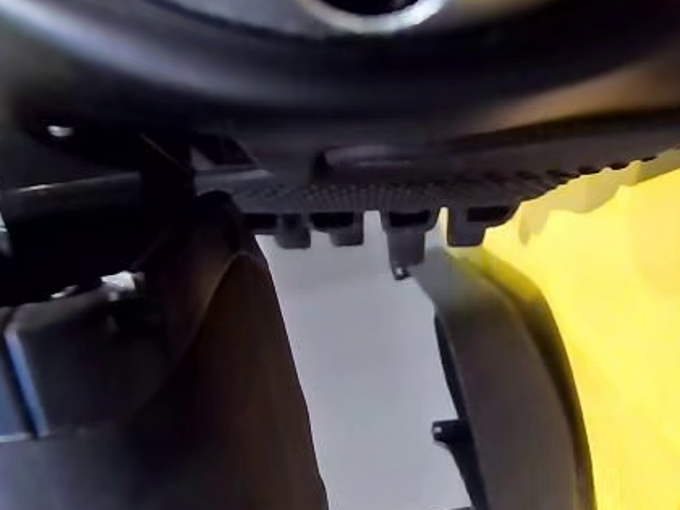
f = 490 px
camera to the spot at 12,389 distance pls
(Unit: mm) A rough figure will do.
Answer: roughly 48 millimeters
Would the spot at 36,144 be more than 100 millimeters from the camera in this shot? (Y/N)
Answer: N
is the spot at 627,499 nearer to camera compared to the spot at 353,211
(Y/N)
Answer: N
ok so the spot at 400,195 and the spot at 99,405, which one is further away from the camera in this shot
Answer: the spot at 400,195
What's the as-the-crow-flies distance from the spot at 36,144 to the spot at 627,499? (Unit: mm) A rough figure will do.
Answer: roughly 180 millimeters
